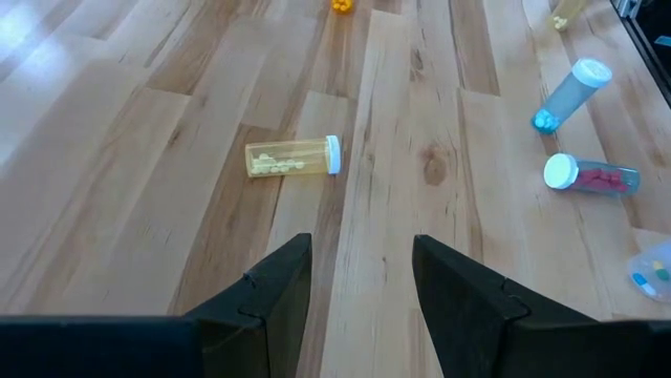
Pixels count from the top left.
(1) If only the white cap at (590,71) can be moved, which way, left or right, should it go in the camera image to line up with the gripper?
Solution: Left
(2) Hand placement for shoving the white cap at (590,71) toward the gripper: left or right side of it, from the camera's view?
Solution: Right
